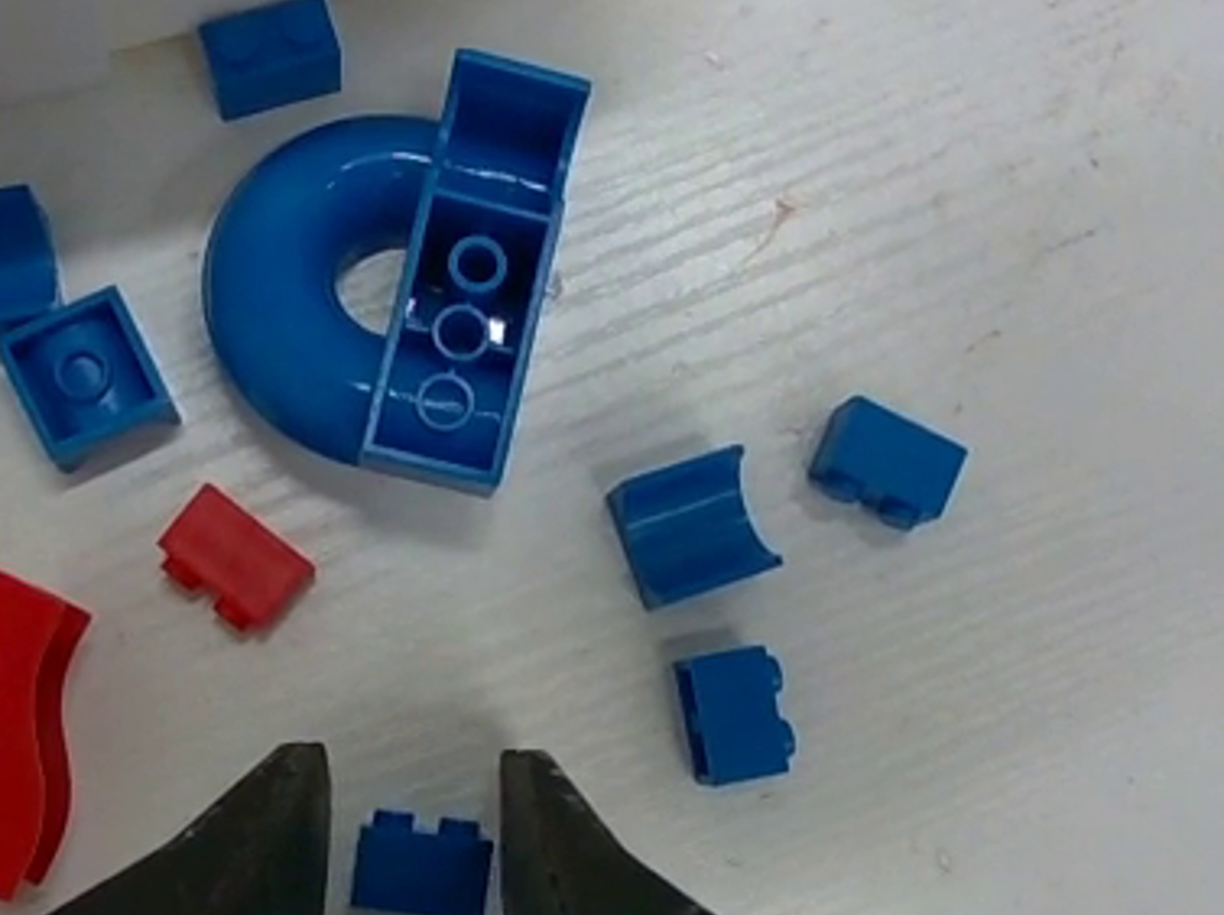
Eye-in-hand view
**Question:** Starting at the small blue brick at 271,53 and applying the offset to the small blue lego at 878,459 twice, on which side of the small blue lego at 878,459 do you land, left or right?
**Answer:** right

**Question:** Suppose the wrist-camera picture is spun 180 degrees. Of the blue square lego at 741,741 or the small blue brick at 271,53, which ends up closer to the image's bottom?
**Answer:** the small blue brick

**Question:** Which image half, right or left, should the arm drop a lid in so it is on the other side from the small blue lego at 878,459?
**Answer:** left

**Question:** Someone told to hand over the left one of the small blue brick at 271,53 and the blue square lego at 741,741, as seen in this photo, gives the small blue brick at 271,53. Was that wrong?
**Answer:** no

